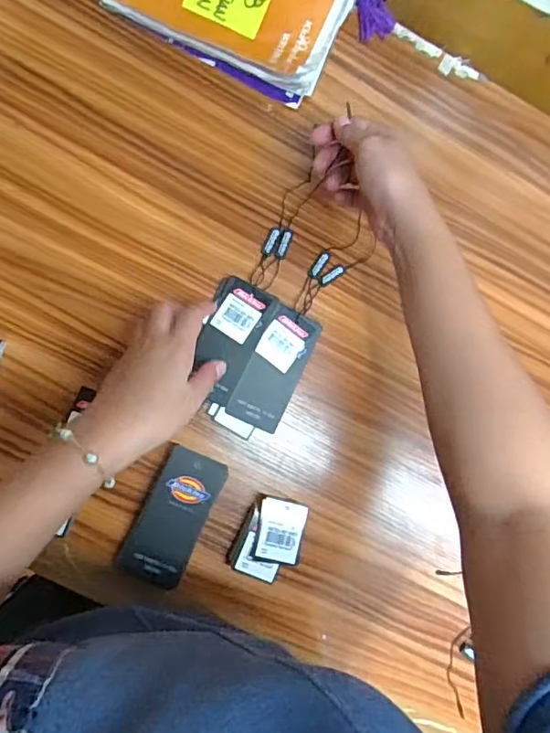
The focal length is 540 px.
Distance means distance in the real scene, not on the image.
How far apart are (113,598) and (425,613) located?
0.28 metres

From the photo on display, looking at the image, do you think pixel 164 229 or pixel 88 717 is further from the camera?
pixel 164 229

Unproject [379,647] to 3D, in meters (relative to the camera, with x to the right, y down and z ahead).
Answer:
(0.094, 0.252, 0.484)

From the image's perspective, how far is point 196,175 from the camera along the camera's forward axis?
49.2cm

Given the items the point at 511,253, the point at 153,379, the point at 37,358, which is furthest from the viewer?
the point at 511,253

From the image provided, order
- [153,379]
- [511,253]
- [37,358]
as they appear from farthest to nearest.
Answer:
1. [511,253]
2. [37,358]
3. [153,379]

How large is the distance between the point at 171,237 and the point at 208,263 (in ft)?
0.13

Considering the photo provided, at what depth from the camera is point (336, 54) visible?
52.7cm

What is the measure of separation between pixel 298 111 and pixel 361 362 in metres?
0.24

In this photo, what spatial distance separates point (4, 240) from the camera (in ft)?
1.53

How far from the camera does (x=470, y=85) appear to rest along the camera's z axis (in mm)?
536

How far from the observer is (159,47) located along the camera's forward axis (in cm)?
49.5

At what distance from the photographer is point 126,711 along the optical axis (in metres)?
0.21

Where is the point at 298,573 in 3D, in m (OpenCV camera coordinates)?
(0.021, 0.185, 0.483)

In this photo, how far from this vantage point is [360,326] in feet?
1.66

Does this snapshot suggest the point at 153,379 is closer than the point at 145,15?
Yes

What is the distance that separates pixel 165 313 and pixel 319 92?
0.889ft

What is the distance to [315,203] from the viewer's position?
19.85 inches

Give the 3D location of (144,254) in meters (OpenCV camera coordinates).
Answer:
(-0.116, -0.100, 0.482)

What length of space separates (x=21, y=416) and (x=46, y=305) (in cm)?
9.7

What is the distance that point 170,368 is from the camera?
392mm

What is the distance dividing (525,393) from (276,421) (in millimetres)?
224

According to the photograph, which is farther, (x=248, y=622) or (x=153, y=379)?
(x=248, y=622)
